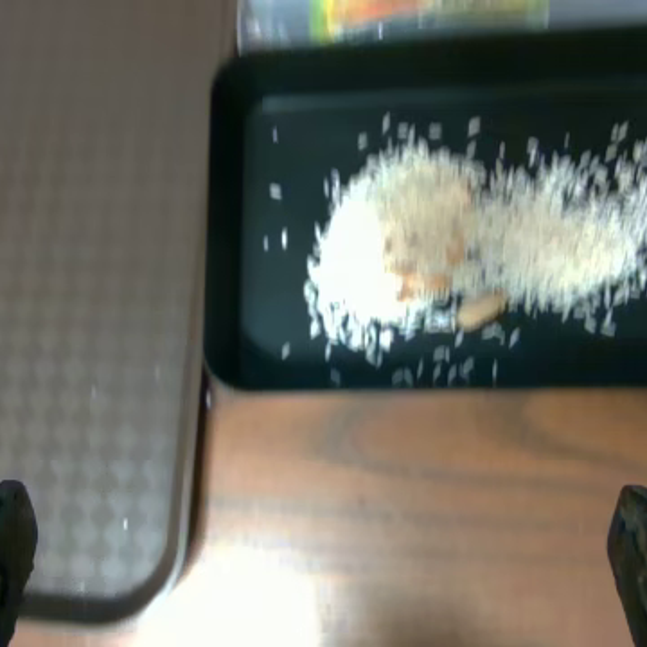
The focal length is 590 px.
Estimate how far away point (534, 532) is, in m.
0.294
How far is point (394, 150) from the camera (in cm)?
33.2
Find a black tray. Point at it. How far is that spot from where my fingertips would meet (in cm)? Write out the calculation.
Where the fingertips would meet: at (313, 534), depth ≈ 9.5 cm
Black tray: at (558, 83), depth ≈ 32.8 cm
Ahead = object depth - fingertip depth = 32.8 - 9.5 = 23.3 cm
Right of the fingertips ≈ 13.8 cm
Down from the fingertips ≈ -16.9 cm
Total distance = √(ahead² + right² + down²) = √(23.3² + 13.8² + (-16.9)²) = 31.9 cm
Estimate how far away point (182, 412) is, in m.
0.320
